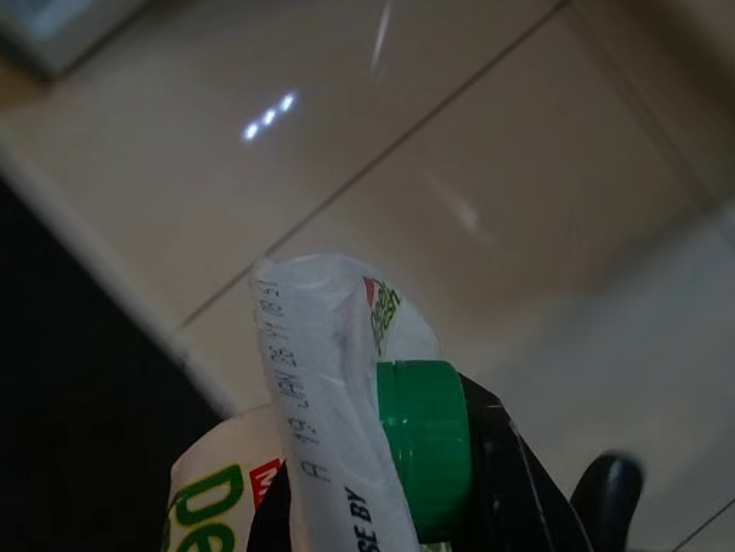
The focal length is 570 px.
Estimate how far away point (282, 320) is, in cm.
7.7
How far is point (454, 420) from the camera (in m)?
0.075
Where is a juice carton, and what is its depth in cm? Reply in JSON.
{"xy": [324, 462], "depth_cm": 6.5}
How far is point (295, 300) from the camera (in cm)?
8.2
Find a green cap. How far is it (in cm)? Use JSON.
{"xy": [423, 442], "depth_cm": 7.3}
